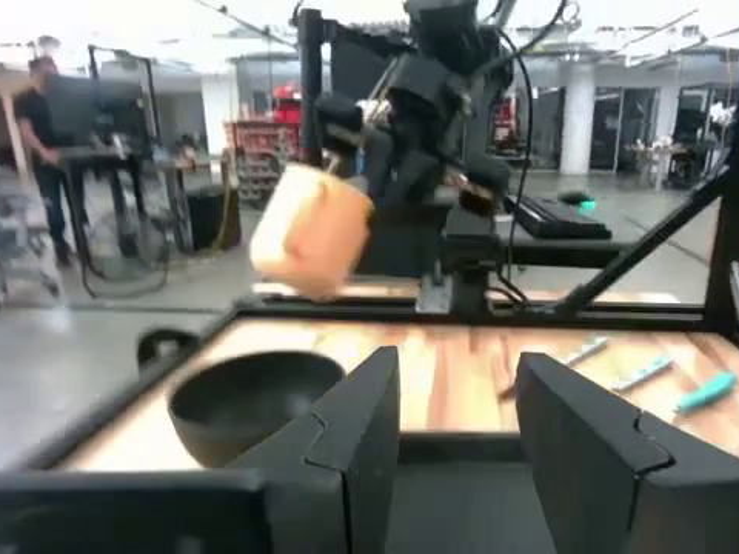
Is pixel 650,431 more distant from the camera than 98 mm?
No
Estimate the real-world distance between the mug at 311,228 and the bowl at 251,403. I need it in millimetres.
Around 239 mm, point to point.
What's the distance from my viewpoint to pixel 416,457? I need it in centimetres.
About 47.5 cm from the camera.
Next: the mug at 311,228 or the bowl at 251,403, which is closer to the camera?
Looks like the mug.
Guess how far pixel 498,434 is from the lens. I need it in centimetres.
Maybe 47.3 cm.
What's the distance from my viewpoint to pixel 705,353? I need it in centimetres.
That's 66.1 cm.
